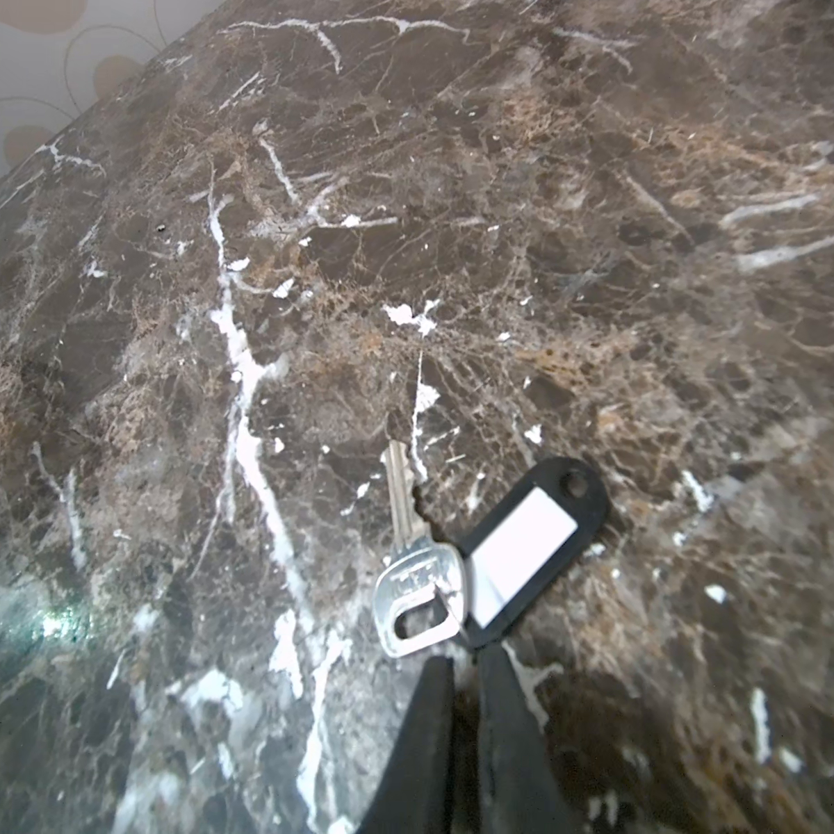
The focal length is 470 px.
Query: how far do the fingers have to go forward to get to the keys at x=426, y=571
Result: 21 millimeters
Query: does the tool need to go right to center on the silver key at x=398, y=484
[1] No [2] Yes
Result: [1] No
Query: In the photo, does the black tag at x=582, y=481 appear to the left of the hand?
[1] Yes [2] No
Result: [2] No
Query: Alignment to the keys at x=426, y=571, two components please: lateral and vertical.
Result: Left: 10 millimeters, then up: 7 millimeters
